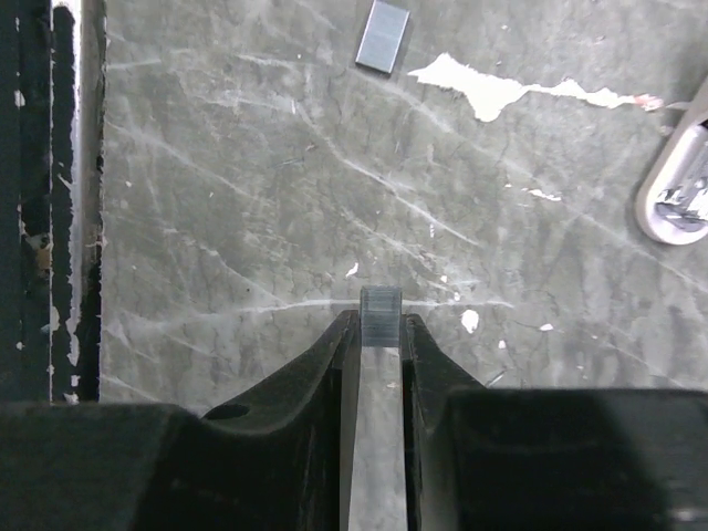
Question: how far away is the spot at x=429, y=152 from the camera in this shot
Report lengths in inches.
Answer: Looks like 6.5 inches.

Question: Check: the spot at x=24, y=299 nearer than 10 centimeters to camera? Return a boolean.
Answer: False

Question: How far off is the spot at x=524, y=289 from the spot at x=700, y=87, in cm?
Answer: Just about 9.2 centimeters.

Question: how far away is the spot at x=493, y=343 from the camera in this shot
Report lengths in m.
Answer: About 0.174 meters from the camera.

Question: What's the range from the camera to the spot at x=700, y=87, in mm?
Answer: Approximately 153 millimeters.

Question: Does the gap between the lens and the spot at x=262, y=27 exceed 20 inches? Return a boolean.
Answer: False

